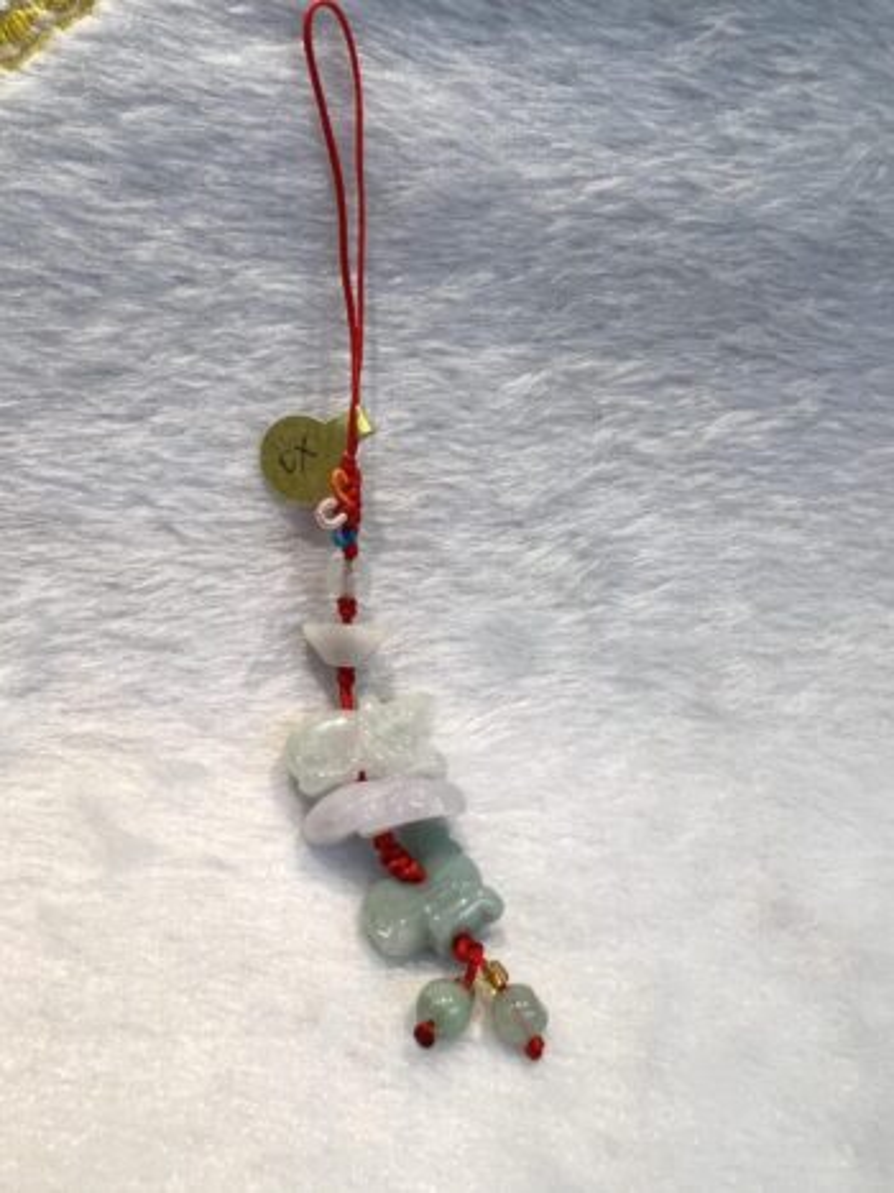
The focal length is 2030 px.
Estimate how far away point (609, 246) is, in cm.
27.1
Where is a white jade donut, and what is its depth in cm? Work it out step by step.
Location: (379, 808)
Edge pixels: (305, 823), (458, 790)
Span in the image = sqrt((458 - 305)**2 + (823 - 790)**2) = 157 px
True span ~ 2.0 cm
Distance from the camera = focal length * true span / span in the image = 2030 * 2.0 / 157 = 25.9 cm
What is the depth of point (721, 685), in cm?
28.5
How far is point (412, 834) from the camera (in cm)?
26.7
